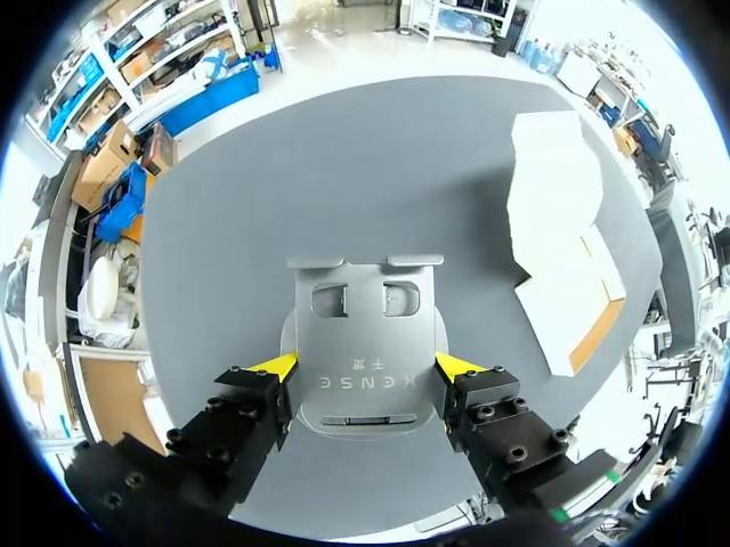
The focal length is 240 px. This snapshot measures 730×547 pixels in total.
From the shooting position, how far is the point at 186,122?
135.7cm

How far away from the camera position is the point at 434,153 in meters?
0.322

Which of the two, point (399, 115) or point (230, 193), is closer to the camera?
point (230, 193)

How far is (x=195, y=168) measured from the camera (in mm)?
325

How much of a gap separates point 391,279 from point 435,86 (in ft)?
1.611

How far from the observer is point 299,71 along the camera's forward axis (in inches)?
63.28

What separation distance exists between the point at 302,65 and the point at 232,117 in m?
0.896

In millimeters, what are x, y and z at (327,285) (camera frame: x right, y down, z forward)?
(-16, 8, 100)

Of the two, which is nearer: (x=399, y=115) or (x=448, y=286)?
(x=448, y=286)

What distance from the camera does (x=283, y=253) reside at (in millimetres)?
279

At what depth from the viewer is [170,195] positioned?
31.1 centimetres

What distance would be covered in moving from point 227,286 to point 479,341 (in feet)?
1.023

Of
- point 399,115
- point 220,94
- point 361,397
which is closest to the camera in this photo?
point 361,397

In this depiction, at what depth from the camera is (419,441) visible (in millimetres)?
216

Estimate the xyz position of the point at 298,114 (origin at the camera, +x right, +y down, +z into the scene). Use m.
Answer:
(-0.122, -0.270, 0.352)

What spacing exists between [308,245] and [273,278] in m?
0.058

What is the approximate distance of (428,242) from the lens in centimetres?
28.2

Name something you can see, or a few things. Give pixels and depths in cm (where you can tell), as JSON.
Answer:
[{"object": "box", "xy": [565, 262]}, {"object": "grey metal phone stand", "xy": [363, 343], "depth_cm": 9.5}]
